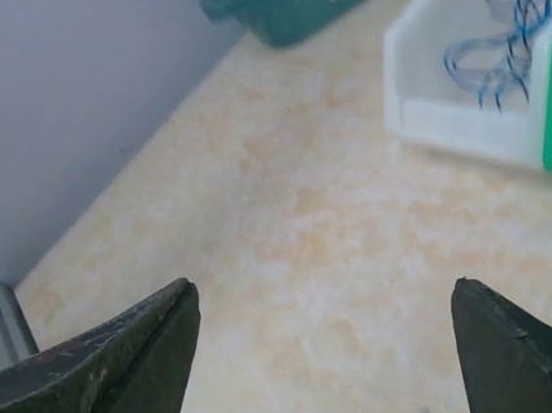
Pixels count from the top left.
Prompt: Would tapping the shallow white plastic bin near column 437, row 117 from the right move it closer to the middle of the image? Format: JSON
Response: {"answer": "yes"}

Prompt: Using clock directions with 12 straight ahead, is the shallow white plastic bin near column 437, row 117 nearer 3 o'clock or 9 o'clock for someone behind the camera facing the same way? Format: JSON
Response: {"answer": "3 o'clock"}

